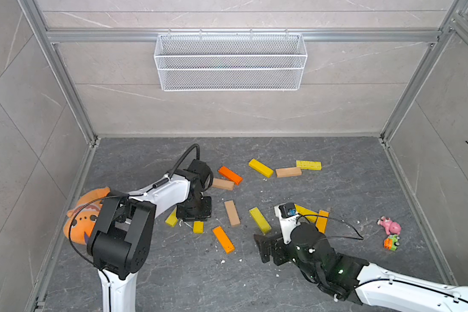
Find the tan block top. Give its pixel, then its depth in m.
(292, 170), 1.120 m
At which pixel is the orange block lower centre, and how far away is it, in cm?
(226, 242), 93.7 cm
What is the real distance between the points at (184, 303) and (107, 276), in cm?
34.1
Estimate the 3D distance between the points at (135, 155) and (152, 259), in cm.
42.3
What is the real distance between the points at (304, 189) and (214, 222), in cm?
33.5
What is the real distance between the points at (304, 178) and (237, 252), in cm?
37.4
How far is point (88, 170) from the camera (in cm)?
115.2
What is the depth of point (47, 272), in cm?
94.1
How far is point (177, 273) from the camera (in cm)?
89.1
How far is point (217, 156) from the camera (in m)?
1.17
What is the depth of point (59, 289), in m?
0.86
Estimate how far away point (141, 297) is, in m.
0.84
